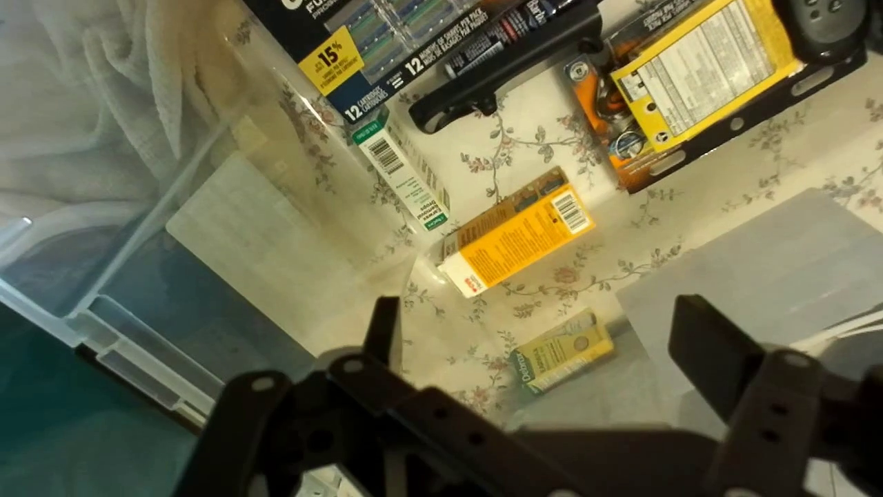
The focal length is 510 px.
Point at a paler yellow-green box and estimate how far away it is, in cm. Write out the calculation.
Pixel: (561, 350)
Edge pixels: (516, 378), (604, 326)
Apparent size = sqrt((604 - 516)^2 + (378 - 326)^2) = 102 px
Actual size: about 10.9 cm
Distance from the camera = focal length * actual size / apparent size = 510 * 10.9 / 102 = 54.5 cm
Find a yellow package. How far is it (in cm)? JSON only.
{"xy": [710, 70], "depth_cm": 38.8}
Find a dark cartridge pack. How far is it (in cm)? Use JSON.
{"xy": [372, 49], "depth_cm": 38.9}
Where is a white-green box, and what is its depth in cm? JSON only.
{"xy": [403, 176], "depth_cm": 41.3}
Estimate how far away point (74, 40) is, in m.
0.367
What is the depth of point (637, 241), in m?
0.491
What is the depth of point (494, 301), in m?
0.530
